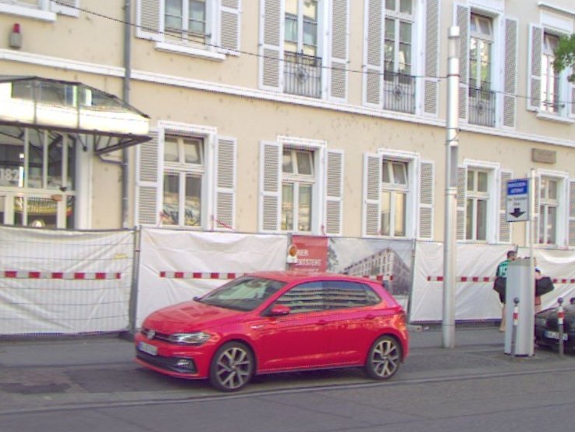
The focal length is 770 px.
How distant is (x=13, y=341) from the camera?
11.9 metres

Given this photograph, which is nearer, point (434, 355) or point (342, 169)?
point (434, 355)

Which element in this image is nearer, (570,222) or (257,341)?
(257,341)

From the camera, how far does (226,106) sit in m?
16.2

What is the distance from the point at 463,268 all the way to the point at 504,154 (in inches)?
156

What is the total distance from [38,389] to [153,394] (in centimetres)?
137

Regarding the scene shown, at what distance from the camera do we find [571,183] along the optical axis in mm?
23161

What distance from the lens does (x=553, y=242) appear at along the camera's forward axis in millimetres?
21075

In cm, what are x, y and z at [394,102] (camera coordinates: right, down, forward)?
(253, -261, 1928)

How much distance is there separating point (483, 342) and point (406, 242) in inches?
140

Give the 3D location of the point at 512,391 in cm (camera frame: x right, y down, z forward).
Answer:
(268, 204, 955)

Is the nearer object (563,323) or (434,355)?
(434,355)

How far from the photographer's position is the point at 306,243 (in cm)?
1625

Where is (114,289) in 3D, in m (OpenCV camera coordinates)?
(-3.12, 1.27, 13.51)

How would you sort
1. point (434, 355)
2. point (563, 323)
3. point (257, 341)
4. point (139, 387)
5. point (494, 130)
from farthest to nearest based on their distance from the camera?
point (494, 130) → point (563, 323) → point (434, 355) → point (257, 341) → point (139, 387)

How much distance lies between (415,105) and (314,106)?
3.14 metres

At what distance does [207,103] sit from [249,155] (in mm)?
1411

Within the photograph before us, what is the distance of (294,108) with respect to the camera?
56.5 ft

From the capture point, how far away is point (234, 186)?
53.2 feet

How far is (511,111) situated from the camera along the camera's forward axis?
854 inches

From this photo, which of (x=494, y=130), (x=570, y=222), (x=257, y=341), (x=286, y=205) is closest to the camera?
(x=257, y=341)

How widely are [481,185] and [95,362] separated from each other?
13.5 metres

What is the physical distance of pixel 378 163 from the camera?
62.4 feet
